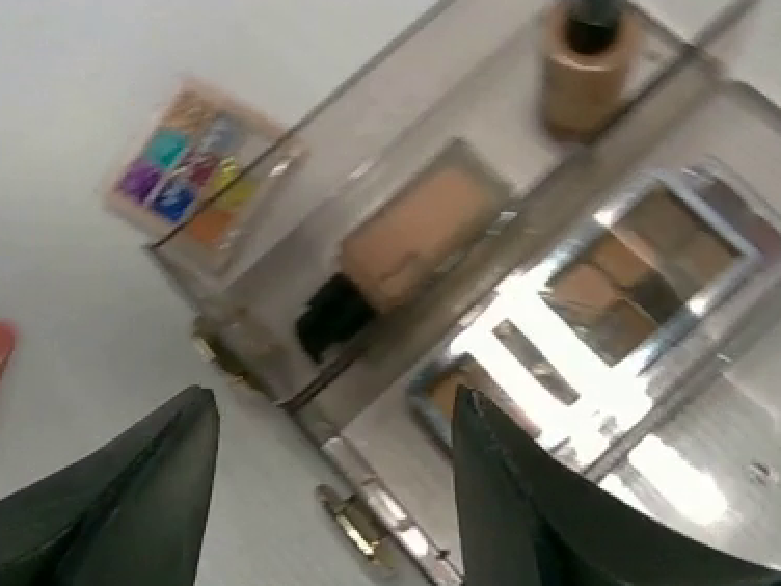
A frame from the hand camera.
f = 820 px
From the camera's view, is the claim 'the small brown bottle near (590, 30) is not right of the black cap near (333, 316)' mistaken?
Yes.
If the small brown bottle near (590, 30) were stacked directly on top of the black cap near (333, 316), which way would the small brown bottle near (590, 30) have to shift sideways in the image: right or left?
Left.
